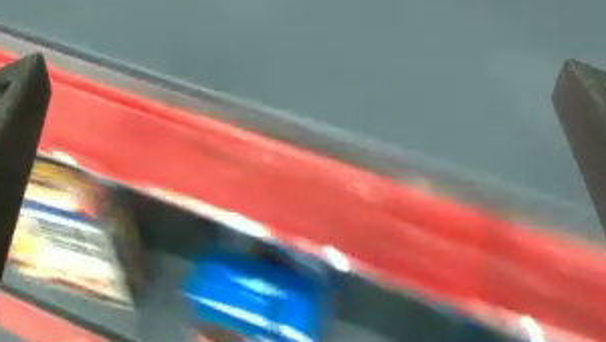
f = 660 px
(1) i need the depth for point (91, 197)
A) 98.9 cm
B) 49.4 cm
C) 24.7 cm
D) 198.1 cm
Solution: B
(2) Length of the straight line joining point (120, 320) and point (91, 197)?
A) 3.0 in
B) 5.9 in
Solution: B
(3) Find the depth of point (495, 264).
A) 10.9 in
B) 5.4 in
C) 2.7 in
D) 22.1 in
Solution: A
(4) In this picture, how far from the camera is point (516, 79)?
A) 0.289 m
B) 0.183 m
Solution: A
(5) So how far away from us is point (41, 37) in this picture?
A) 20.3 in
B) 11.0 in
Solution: B
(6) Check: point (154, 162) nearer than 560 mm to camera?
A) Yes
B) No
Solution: A
